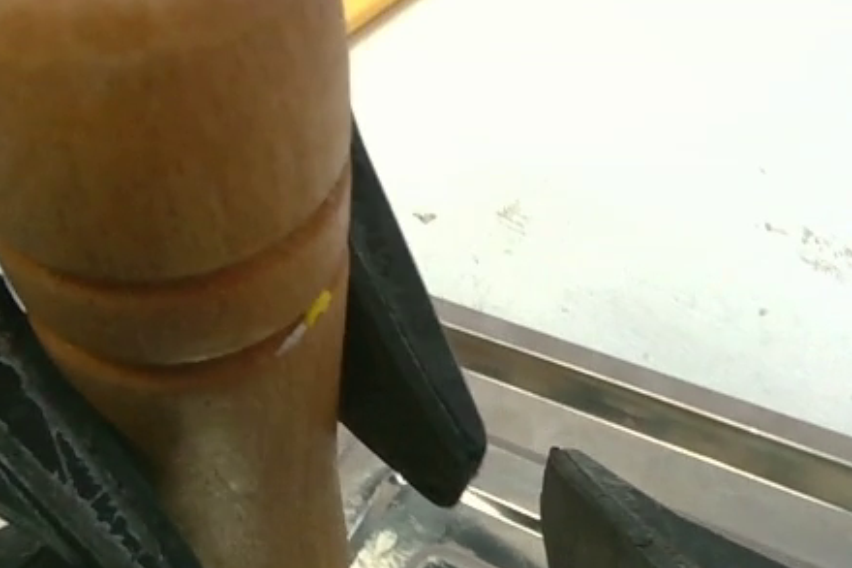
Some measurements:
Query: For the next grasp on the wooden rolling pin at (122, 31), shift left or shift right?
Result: Left.
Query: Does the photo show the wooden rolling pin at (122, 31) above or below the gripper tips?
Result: Above.
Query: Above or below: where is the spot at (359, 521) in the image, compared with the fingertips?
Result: Below.
